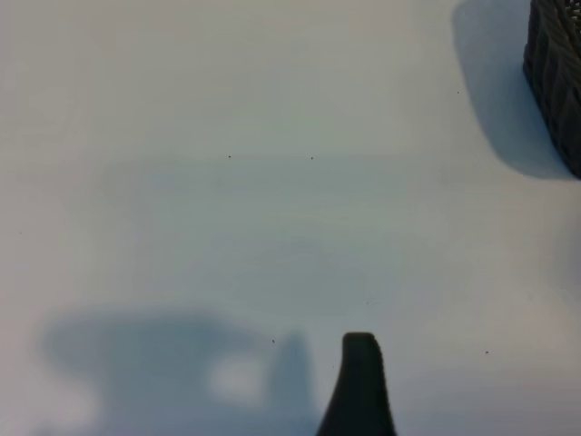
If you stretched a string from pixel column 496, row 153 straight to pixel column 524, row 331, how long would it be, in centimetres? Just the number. 12.7
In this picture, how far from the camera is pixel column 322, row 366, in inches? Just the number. 10.4
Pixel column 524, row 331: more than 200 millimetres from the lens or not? Yes.
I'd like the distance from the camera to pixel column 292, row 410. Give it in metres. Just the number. 0.252
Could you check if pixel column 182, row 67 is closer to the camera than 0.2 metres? No.
